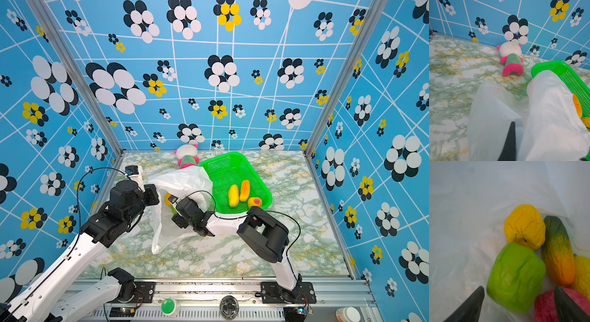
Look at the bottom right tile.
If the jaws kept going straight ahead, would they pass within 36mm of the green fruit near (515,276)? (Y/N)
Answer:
Y
